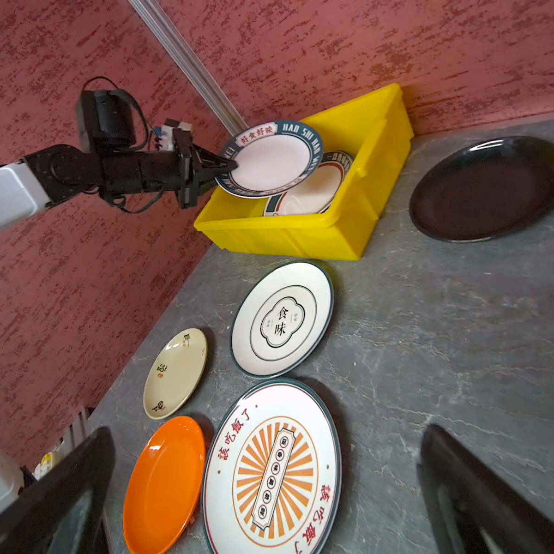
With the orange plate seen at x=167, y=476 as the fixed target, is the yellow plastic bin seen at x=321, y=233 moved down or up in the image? Down
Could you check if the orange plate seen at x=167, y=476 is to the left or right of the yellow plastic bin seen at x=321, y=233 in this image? Left
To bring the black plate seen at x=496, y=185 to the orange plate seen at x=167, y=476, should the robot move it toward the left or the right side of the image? Left
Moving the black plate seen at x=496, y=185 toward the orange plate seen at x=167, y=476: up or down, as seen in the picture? Down
